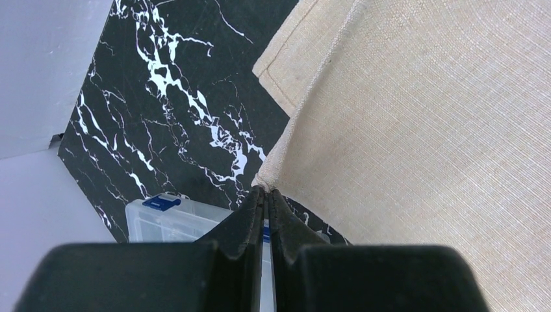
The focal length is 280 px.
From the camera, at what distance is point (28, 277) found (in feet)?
1.045

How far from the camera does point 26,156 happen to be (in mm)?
390

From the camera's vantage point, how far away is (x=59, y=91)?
13.45 inches

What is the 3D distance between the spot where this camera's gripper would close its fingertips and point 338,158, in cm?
7.5

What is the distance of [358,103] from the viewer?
18.5cm

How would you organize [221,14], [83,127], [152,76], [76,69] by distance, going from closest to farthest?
[221,14] → [152,76] → [76,69] → [83,127]

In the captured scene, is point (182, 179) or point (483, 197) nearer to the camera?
point (483, 197)

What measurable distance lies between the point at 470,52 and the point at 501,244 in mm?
113

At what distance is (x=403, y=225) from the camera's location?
190 millimetres

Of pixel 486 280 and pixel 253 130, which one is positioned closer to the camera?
pixel 486 280

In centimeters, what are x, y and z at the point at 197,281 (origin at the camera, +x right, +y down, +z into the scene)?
(-0.8, 1.4, 3.1)

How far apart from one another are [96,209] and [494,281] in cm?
44.5

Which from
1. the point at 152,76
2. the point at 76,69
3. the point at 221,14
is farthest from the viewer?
the point at 76,69

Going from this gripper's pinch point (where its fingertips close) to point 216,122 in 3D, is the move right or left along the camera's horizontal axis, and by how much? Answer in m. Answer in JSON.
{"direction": "left", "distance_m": 0.046}

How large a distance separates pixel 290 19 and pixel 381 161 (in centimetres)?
11.7

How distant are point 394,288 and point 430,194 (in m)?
0.172

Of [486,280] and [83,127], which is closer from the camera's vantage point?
[486,280]

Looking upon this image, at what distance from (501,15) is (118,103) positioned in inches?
13.19

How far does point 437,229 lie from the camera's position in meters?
0.180

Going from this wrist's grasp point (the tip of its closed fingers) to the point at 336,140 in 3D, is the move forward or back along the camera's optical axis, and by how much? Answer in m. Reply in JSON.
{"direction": "forward", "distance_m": 0.049}

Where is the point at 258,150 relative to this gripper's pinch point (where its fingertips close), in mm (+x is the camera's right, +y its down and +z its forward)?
(-7, -25, 88)

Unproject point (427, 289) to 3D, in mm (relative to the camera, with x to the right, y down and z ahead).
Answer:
(17, 14, 30)

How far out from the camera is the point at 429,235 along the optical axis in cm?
18.3

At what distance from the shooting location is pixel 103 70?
1.023ft

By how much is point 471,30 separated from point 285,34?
11.2 cm

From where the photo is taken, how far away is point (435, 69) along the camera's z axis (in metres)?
0.161

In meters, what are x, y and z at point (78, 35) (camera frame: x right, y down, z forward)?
(-0.206, -0.132, 0.298)
